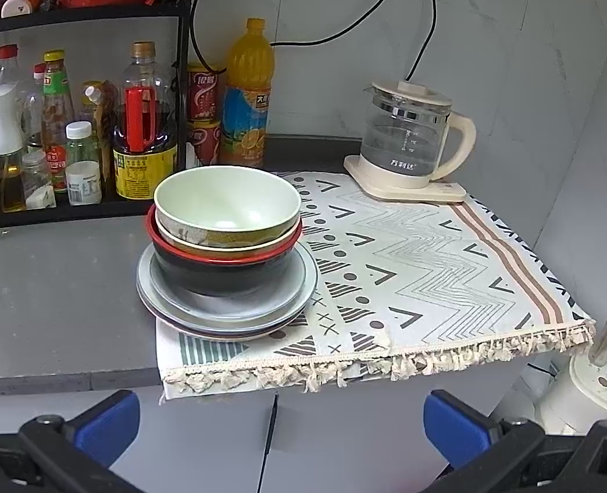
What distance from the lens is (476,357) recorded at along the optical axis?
50.6 centimetres

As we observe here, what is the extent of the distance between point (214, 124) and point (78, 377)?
48.4 cm

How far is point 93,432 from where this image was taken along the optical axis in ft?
0.309

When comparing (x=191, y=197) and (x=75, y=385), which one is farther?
(x=191, y=197)

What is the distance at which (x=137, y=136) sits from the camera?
0.547 metres

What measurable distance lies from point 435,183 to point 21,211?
714 mm

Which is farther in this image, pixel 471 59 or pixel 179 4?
pixel 471 59

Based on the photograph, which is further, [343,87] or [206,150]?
[343,87]

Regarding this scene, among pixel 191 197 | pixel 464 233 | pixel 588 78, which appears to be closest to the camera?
pixel 191 197

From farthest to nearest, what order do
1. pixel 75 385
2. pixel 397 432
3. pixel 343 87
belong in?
pixel 343 87
pixel 397 432
pixel 75 385

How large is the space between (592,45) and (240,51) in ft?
3.129

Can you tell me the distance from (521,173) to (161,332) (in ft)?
3.429

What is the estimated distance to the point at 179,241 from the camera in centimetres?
38.4

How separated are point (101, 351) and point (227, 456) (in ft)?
0.886

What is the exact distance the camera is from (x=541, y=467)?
7.8cm

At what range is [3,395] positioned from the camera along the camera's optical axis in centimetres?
35.2

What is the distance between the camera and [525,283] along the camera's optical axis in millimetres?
614

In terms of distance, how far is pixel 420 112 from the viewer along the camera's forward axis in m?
0.682

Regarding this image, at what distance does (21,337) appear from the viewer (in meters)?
0.387

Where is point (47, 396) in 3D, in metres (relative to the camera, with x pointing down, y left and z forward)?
(0.150, 0.264, 0.371)

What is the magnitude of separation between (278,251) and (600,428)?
34.1 centimetres

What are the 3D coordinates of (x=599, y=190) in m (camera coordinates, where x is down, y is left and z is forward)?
(-0.182, -0.852, 1.035)

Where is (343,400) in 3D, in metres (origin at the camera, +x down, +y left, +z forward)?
(0.198, -0.054, 0.536)
